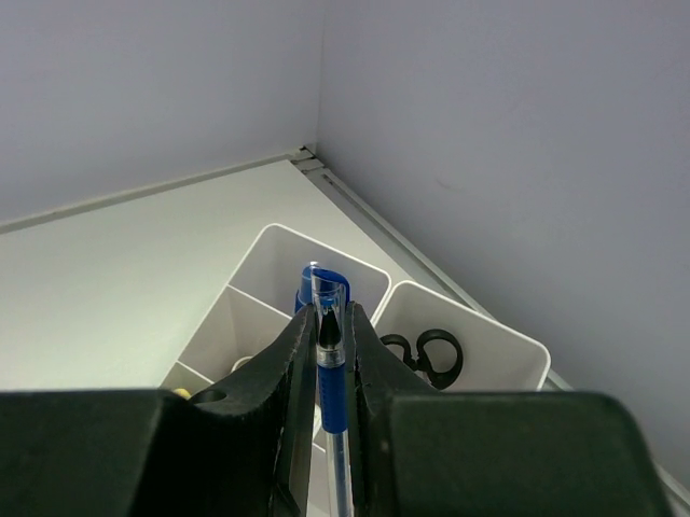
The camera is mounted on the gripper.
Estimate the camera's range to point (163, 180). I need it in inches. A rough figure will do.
roughly 22 in

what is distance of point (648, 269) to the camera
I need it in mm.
roughly 324 mm

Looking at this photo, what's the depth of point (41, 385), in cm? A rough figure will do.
roughly 33 cm

